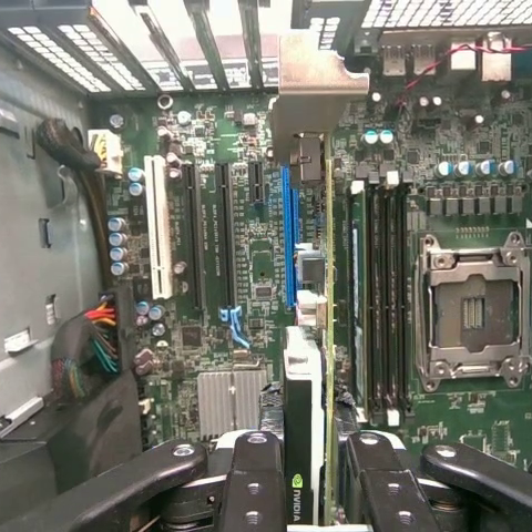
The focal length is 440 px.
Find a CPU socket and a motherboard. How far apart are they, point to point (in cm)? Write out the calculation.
CPU socket: pixel (473, 298), depth: about 28.0 cm
Motherboard: pixel (470, 183), depth: about 27.5 cm
Offset across the image: about 7.3 cm
Depth offset = 28.0 - 27.5 = 0.5 cm
Distance = sqrt(offset across the image^2 + depth offset^2) = sqrt(7.3^2 + 0.5^2) = 7.3 cm
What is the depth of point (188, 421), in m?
0.285
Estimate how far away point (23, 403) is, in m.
0.190
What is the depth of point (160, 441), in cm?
28.6
